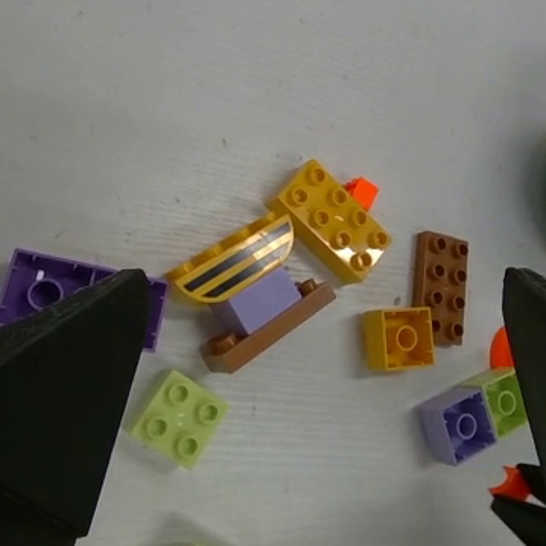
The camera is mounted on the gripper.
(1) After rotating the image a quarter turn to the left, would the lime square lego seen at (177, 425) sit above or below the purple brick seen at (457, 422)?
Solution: below
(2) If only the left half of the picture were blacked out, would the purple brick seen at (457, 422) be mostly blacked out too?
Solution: no
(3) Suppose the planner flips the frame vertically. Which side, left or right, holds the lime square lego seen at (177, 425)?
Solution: left
